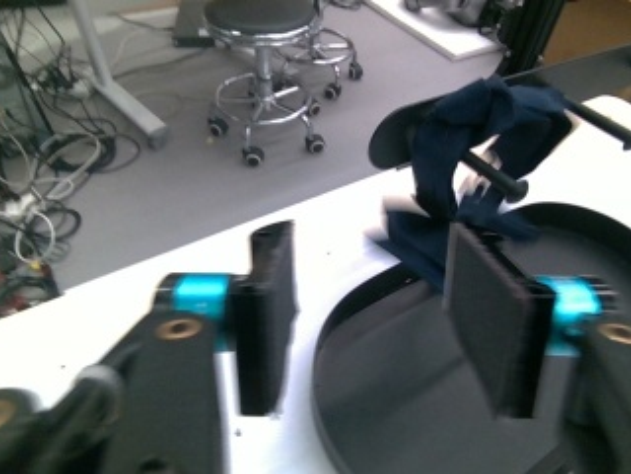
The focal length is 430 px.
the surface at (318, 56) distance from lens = 179.5 cm
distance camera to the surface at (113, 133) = 151.2 cm
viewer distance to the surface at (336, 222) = 39.3 cm
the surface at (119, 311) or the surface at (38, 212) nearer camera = the surface at (119, 311)
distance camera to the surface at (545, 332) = 7.5 cm
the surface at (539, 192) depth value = 40.7 cm
